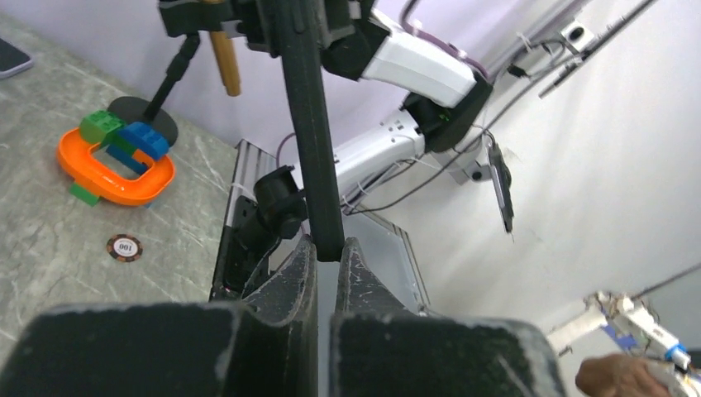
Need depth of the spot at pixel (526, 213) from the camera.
Roughly 1.358 m

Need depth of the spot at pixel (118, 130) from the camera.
Roughly 0.490 m

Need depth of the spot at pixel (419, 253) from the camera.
Roughly 1.355 m

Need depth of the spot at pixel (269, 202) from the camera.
Roughly 0.510 m

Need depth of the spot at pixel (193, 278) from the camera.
Roughly 0.481 m

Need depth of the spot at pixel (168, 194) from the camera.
Roughly 0.543 m

